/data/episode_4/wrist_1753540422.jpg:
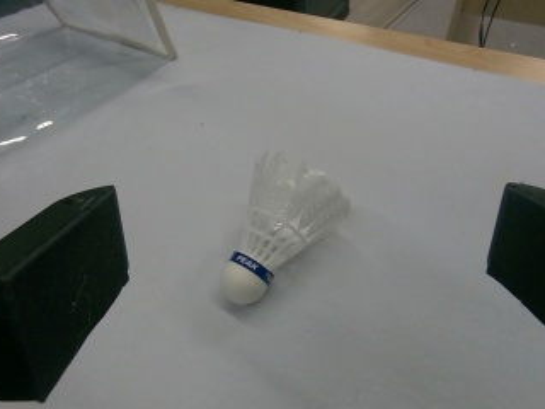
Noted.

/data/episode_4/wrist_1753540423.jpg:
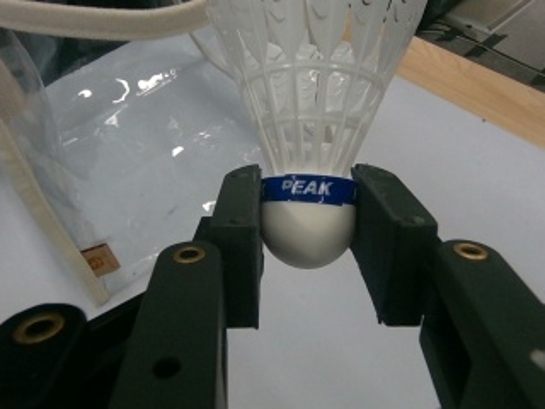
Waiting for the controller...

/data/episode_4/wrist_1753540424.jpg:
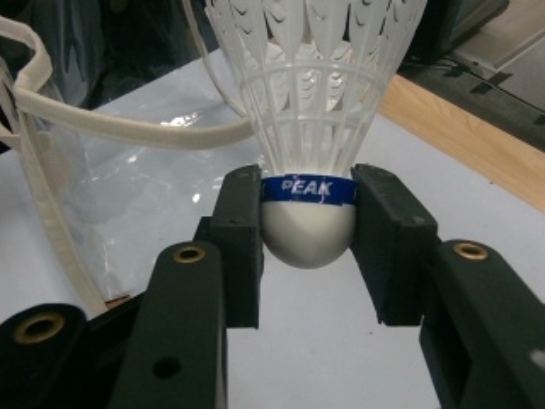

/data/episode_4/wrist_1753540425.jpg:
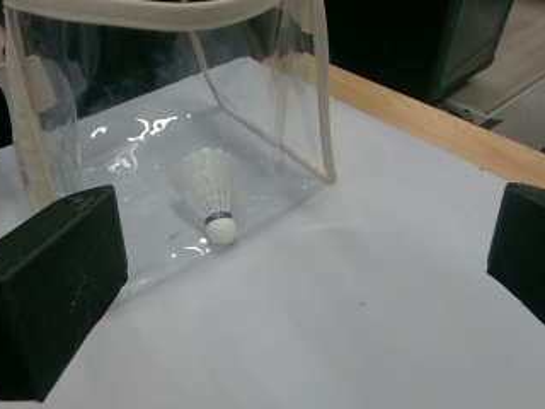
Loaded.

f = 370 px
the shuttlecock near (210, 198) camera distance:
320 mm
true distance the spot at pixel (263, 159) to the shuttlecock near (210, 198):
103 mm
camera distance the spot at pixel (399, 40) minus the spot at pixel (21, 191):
1012 mm
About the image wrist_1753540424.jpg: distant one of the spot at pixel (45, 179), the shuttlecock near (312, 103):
the spot at pixel (45, 179)
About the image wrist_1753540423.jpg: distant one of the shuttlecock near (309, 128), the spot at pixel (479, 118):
the spot at pixel (479, 118)
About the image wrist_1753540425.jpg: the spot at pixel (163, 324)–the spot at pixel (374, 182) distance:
231 mm
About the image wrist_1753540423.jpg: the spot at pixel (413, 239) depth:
77 mm
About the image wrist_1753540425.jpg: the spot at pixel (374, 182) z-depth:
365 mm
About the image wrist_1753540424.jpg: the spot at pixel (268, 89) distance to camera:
98 mm
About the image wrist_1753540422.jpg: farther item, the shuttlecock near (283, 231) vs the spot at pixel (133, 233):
the spot at pixel (133, 233)
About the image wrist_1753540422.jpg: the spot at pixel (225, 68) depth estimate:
392 mm
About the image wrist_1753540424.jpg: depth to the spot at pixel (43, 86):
183 mm
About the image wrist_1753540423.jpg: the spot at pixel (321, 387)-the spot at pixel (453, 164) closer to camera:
the spot at pixel (321, 387)
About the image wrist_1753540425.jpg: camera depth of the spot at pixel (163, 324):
274 mm
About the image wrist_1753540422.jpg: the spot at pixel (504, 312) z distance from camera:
193 mm
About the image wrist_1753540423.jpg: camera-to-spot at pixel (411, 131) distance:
354 mm
